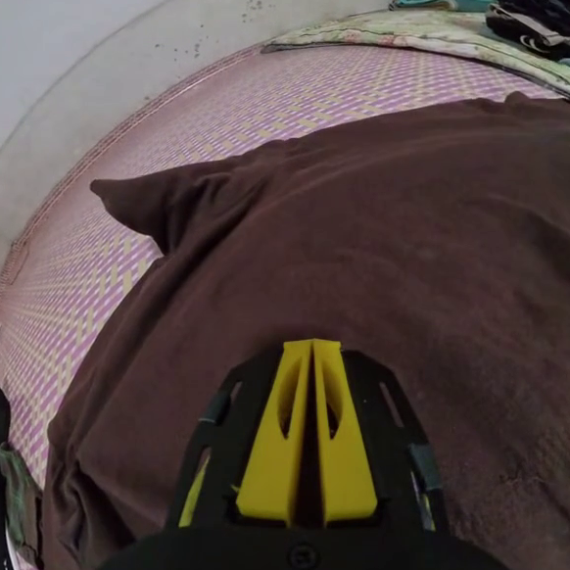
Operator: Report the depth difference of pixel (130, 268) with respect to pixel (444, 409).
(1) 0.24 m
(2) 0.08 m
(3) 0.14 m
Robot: (1)
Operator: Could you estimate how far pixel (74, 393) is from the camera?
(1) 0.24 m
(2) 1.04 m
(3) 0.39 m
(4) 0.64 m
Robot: (1)
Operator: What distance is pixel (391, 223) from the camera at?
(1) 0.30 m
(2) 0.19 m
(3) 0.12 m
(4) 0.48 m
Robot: (2)
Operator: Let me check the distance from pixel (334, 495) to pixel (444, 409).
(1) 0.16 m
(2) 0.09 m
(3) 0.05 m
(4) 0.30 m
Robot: (2)
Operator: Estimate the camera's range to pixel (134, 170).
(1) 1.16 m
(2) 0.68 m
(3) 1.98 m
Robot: (2)
